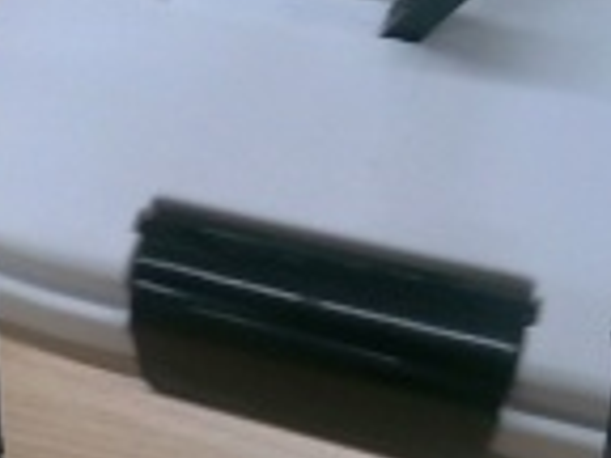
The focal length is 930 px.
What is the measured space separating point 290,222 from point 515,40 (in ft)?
0.186

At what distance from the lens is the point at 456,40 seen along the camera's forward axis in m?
0.182

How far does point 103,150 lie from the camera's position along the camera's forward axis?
0.572 ft

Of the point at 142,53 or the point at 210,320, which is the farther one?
the point at 142,53

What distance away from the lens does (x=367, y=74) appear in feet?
0.590

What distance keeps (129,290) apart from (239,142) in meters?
0.035

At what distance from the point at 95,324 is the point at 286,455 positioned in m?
0.044

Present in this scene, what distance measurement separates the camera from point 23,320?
18.4cm

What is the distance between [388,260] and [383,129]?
0.027 meters

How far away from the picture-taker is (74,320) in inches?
6.89

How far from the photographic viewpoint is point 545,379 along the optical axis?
0.152 meters

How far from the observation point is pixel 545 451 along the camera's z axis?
0.533 feet

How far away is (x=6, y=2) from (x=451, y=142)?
98 millimetres

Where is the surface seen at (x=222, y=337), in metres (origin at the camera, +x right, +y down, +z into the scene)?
(-0.015, 0.019, 0.161)

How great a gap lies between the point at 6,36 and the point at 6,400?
75mm

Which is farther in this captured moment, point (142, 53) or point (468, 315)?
point (142, 53)

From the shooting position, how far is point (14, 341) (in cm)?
18.8

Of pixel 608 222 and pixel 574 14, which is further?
pixel 574 14

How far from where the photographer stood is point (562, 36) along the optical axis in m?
0.181

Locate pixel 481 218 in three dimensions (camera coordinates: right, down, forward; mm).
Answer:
(30, -2, 164)

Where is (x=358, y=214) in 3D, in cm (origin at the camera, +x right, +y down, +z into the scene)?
(0.9, -0.2, 16.5)
